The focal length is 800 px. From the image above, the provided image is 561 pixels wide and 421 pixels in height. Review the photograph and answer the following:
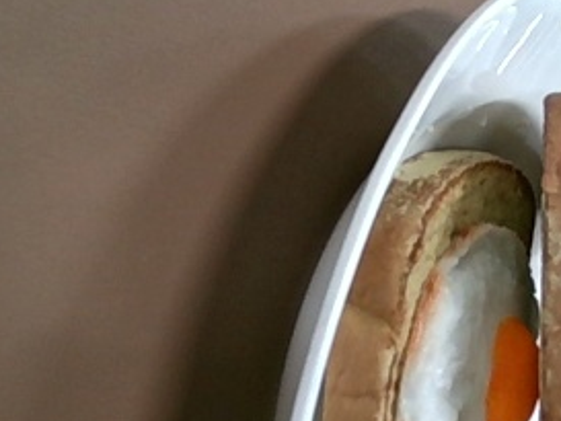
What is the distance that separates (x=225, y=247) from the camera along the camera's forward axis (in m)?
0.160

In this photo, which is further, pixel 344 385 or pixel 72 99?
pixel 344 385

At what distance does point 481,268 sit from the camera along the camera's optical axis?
0.209 metres

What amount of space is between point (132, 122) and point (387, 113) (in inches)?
3.65

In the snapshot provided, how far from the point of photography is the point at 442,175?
19.8cm

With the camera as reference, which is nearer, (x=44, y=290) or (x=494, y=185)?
(x=44, y=290)

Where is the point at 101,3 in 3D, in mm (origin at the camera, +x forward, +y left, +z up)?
(124, 26, 31)

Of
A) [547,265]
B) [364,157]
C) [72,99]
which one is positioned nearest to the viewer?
[72,99]

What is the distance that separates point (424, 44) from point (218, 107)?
3.63 inches

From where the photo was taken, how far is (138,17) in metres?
0.130

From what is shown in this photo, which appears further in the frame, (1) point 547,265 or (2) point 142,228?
(1) point 547,265

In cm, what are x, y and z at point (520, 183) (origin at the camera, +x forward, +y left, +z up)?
(23.2, -7.2, 0.8)

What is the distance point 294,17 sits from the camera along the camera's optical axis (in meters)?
0.167

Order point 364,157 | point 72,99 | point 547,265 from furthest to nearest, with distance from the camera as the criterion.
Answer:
1. point 364,157
2. point 547,265
3. point 72,99

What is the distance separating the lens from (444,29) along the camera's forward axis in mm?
232

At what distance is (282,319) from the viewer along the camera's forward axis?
0.603 ft

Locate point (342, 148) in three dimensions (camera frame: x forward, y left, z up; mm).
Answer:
(192, -15, 15)

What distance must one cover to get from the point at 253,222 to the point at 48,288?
0.052m

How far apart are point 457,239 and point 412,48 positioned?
0.055 metres

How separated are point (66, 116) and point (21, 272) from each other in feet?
0.078

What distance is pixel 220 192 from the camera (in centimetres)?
15.6

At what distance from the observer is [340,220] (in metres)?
0.191

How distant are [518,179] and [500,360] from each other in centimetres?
5.6
